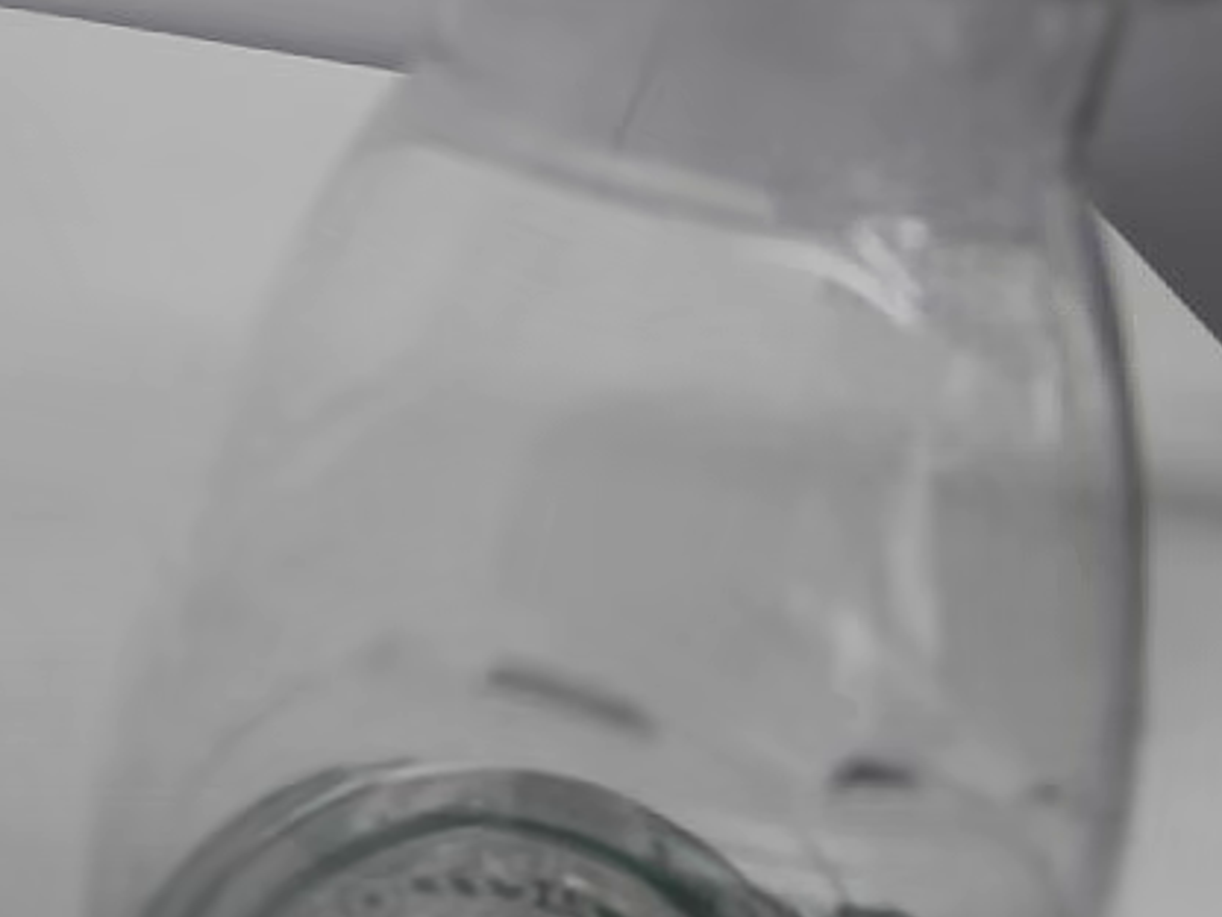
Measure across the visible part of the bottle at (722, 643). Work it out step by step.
True size ≈ 20.9 cm
Endpoints: (145, 643), (1141, 643)
Apparent size = 1141 - 145 = 996 px
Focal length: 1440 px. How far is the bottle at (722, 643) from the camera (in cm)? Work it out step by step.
Distance from the camera = focal length × true size / apparent size = 1440 × 20.9 / 996 = 30.2 cm
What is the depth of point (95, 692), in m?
0.25
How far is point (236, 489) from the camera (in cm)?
31.4
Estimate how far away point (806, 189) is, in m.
0.53
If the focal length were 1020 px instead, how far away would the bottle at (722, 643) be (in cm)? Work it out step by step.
Distance from the camera = focal length × true size / apparent size = 1020 × 20.9 / 996 = 21.4 cm
